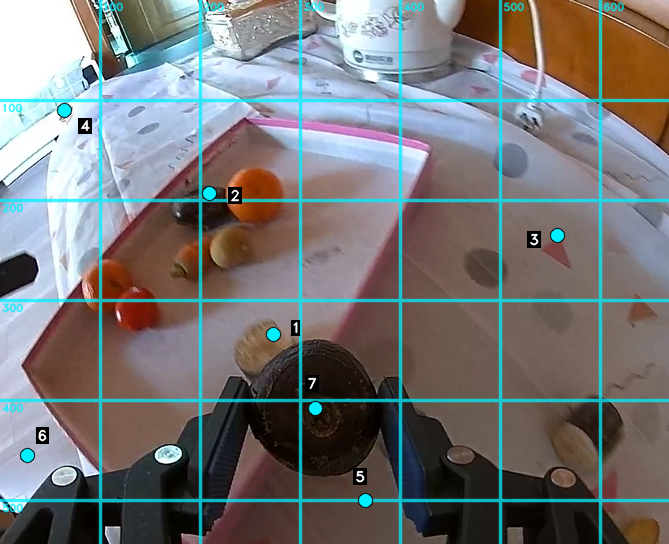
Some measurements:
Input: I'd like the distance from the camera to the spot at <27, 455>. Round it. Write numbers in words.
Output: sixty-four centimetres
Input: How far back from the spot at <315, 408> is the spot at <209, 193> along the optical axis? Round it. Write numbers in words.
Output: sixteen centimetres
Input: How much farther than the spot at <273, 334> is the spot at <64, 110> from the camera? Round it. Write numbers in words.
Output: one hundred thirty-six centimetres
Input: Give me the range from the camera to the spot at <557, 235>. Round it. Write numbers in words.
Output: twenty-four centimetres
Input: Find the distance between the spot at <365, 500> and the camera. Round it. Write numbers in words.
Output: fifteen centimetres
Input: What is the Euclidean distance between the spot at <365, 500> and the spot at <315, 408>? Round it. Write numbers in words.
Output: nine centimetres
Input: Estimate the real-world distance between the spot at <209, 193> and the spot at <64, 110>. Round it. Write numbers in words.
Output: two hundred eighteen centimetres
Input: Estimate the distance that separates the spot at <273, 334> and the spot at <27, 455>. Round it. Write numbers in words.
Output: one hundred seven centimetres
